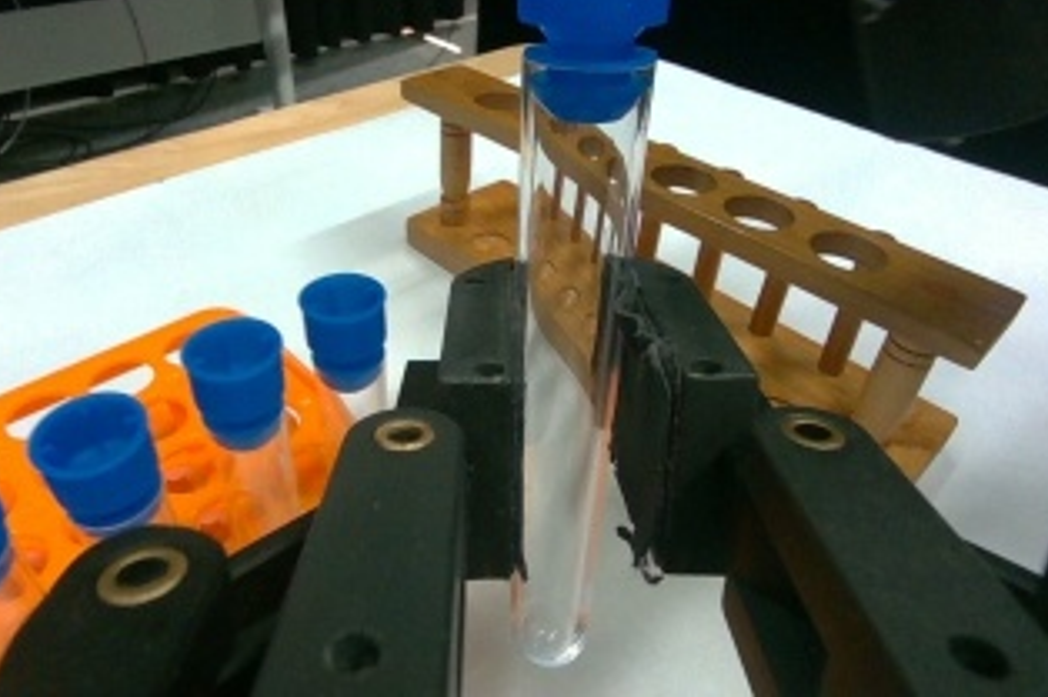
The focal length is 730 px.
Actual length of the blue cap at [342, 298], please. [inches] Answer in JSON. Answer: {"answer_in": 0.9}
